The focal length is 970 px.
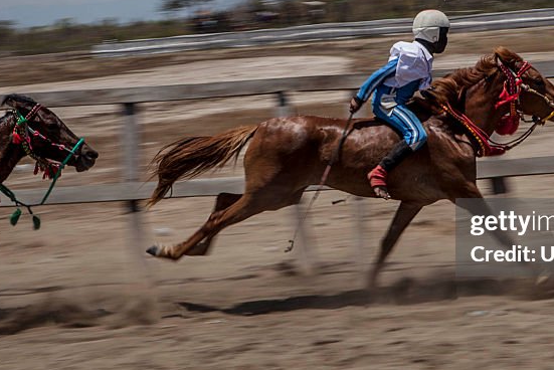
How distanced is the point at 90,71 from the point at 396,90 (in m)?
17.2

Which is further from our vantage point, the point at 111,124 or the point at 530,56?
the point at 530,56

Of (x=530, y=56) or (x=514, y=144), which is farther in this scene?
(x=530, y=56)

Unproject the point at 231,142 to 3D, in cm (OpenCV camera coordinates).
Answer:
(-34, -33, 747)

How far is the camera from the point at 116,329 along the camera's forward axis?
7167 mm

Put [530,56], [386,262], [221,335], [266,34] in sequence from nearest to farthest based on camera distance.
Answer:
[221,335] < [386,262] < [530,56] < [266,34]

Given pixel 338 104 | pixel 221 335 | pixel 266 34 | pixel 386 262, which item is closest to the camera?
pixel 221 335

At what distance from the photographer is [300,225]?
795 centimetres

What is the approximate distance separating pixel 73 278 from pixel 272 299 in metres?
1.94

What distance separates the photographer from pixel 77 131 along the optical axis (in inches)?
612

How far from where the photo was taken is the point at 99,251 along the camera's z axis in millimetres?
9338

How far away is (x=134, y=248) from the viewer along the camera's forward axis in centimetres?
818

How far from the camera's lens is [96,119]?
16.3m

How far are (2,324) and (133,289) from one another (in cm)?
101

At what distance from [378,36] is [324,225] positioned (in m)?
15.0

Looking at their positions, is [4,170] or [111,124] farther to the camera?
[111,124]

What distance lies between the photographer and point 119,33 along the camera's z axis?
32.8 meters

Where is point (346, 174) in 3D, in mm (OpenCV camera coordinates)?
(523, -79, 7323)

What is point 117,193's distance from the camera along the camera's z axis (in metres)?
8.16

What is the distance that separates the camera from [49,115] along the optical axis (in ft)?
25.6

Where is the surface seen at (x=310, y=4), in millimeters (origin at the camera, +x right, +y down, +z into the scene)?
(1050, -5763, 30837)

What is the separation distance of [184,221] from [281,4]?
2168cm

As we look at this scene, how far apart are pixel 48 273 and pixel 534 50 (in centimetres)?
1377
